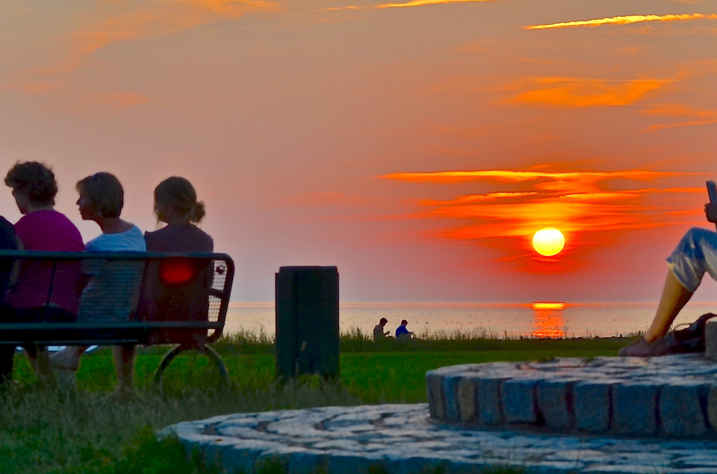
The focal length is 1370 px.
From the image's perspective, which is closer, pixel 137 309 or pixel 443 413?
pixel 443 413

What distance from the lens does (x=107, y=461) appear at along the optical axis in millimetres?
6285

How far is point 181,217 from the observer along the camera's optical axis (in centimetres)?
1009

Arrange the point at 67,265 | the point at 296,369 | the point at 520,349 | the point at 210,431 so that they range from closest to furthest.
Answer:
the point at 210,431
the point at 67,265
the point at 296,369
the point at 520,349

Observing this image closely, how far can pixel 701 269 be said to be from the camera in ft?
28.7

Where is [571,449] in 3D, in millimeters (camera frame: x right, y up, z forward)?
(875, -877, 5630)

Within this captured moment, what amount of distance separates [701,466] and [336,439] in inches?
69.7

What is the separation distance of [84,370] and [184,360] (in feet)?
7.85

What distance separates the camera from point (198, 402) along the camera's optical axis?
8340 millimetres

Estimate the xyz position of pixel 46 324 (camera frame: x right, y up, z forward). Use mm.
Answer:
(-1868, -522, 8207)

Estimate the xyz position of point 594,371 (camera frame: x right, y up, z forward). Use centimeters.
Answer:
(121, -69, 704)

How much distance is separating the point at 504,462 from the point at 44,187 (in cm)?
511

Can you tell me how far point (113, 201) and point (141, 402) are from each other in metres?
1.86

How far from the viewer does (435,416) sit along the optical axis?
23.4ft

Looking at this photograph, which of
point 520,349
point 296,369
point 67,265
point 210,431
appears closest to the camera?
point 210,431

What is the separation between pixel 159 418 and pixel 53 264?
1.19 metres

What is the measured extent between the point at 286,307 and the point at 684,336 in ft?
9.76

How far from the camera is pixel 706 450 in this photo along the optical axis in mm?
5600

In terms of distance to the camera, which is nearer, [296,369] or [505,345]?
[296,369]

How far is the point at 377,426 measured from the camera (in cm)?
680

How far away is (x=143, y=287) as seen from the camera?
8.71 m

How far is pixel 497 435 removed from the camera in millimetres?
6310

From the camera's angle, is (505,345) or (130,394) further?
(505,345)
